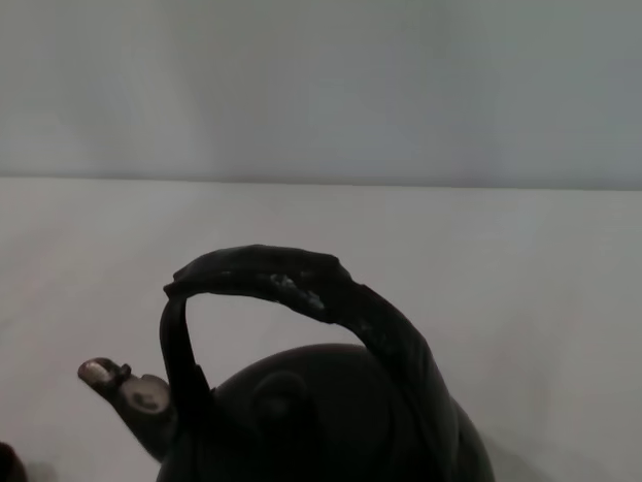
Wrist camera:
Order the point at <153, 81> and the point at <475, 387> by distance to the camera: which is closest? Answer: The point at <475, 387>
From where the camera is, is the point at <507, 68> the more distant one compared to the point at <206, 211>? Write 1 for yes and 0 for no. Answer: 0
So how far away from us is the point at <20, 420> in this picture? Answer: Around 0.41 meters
Depth reading at the point at <611, 11>? Answer: Around 0.39 meters
I want to know how far the point at <457, 215> is from the camera. Answer: Around 0.47 meters
